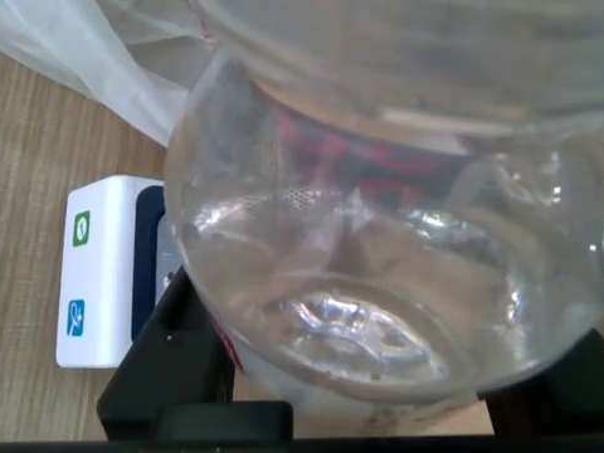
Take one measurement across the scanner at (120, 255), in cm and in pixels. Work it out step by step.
Physical size ≈ 9.2 cm
Edges: (113, 367), (126, 175)
Apparent size = √((126 − 113)² + (367 − 175)²) = 192 px
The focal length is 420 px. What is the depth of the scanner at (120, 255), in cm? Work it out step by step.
Depth = focal length × physical size / apparent size = 420 × 9.2 / 192 = 20.1 cm
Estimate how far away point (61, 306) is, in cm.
21.6
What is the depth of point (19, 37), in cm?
20.1
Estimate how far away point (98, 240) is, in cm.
20.3
